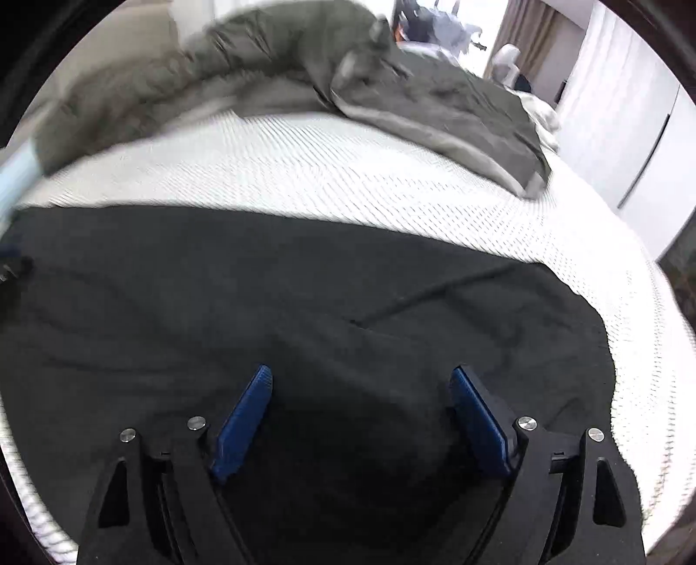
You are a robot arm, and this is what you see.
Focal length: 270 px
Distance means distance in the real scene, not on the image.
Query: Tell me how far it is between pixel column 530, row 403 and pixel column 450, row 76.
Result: About 961mm, straight-line.
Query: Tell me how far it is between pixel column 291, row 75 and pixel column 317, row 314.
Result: About 654mm, straight-line.
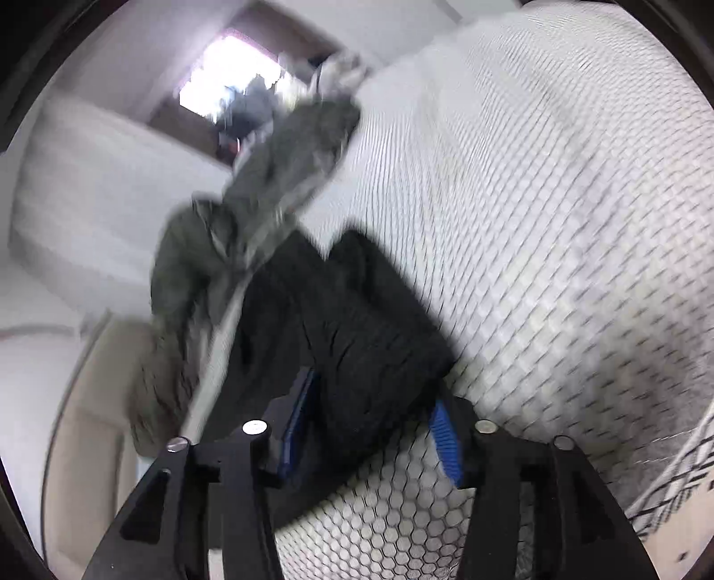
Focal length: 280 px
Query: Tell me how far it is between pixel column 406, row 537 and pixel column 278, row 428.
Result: About 102mm, straight-line.
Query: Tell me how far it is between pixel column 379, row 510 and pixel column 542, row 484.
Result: About 109mm, straight-line.
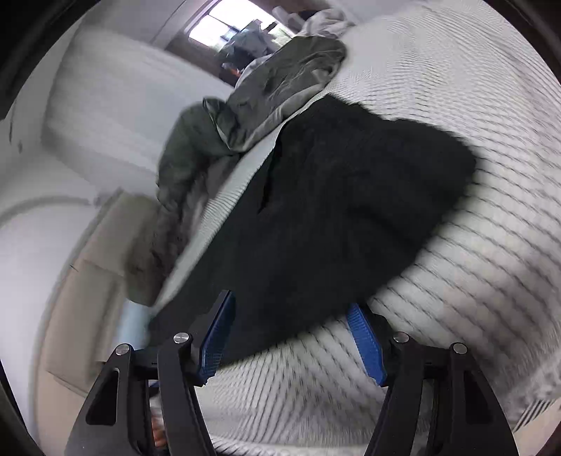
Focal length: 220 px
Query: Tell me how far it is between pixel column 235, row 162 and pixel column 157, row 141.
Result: About 1462mm, straight-line.
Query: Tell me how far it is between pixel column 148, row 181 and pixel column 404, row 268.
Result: About 2338mm, straight-line.
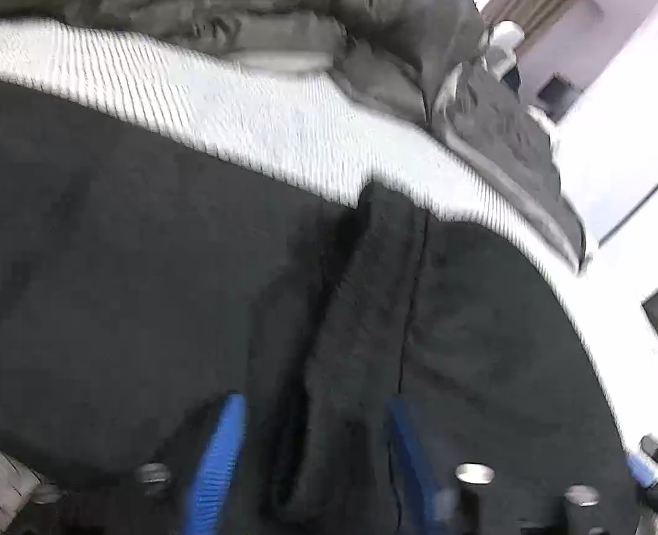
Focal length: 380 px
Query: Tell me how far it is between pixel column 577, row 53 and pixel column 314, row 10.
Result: About 4520mm, straight-line.
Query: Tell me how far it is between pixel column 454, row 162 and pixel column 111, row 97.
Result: About 607mm, straight-line.
